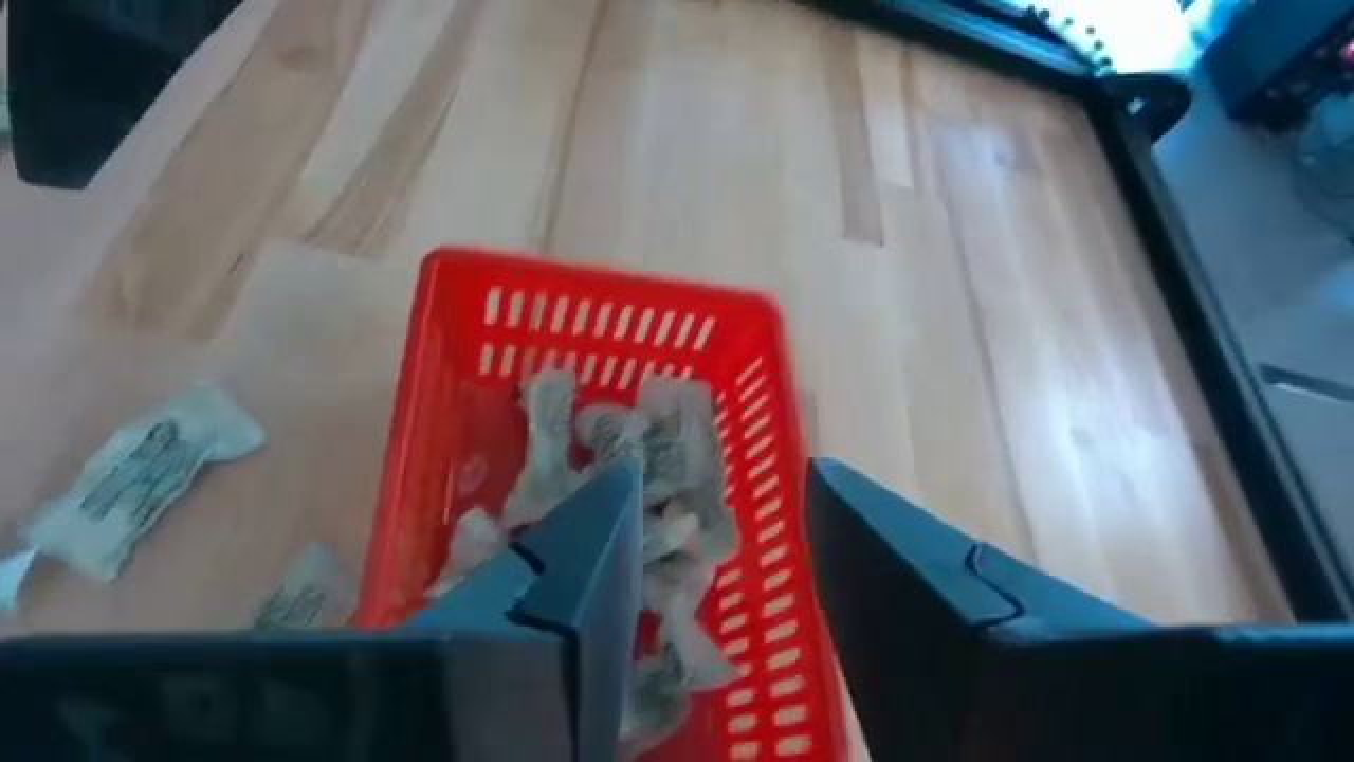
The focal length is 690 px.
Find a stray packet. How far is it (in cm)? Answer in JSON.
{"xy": [87, 528], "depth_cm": 18.0}
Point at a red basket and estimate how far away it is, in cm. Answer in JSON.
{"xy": [515, 316], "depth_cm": 21.9}
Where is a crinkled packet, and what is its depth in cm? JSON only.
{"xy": [546, 479], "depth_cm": 21.5}
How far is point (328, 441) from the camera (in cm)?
21.7
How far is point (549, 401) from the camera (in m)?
0.225
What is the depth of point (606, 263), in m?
0.288
